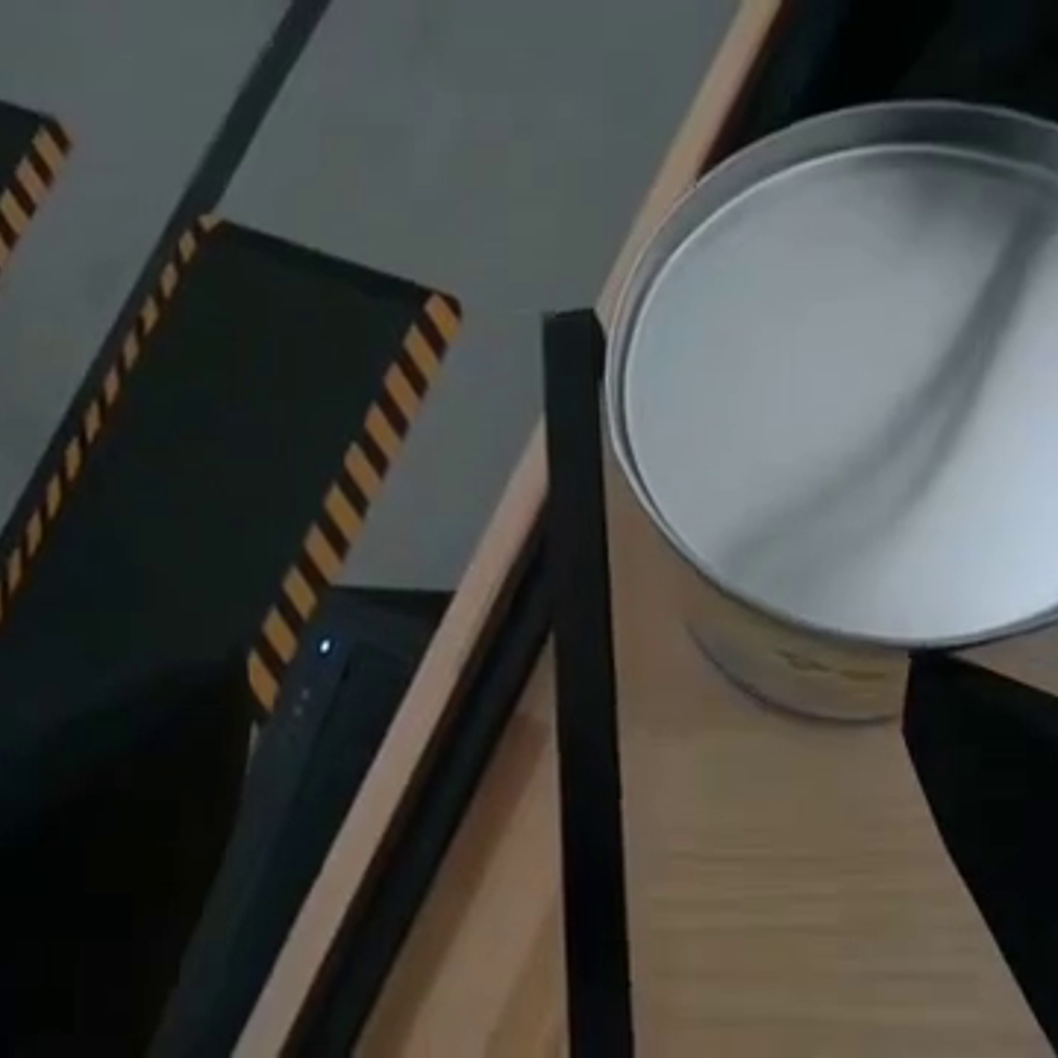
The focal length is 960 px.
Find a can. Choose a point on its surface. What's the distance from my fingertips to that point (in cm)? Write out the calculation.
Where the fingertips would meet: at (603, 704), depth ≈ 11.0 cm
Can: at (924, 354), depth ≈ 11.0 cm
Forward = object depth − fingertip depth = 11.0 − 11.0 = 0.0 cm
Right of the fingertips ≈ 3.8 cm
Down from the fingertips ≈ -4.0 cm
Total distance = √(forward² + right² + down²) = √(0.0² + 3.8² + (-4.0)²) = 5.5 cm
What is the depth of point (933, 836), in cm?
18.3
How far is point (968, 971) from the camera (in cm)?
17.6
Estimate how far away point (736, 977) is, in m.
0.185
